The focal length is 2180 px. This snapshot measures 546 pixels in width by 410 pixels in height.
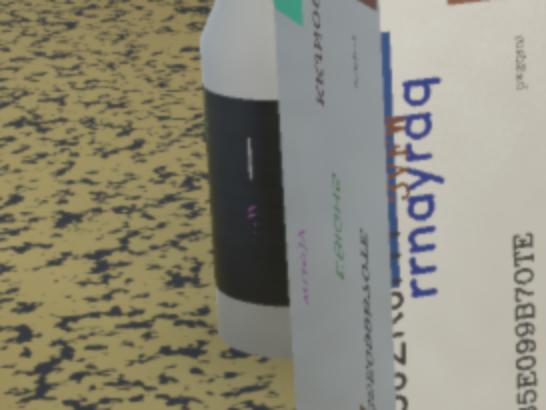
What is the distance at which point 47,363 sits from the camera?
60.5 cm

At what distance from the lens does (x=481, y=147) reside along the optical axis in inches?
14.60

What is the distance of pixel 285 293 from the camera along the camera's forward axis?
1.943 ft

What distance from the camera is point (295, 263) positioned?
431 millimetres

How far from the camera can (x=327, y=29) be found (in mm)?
389
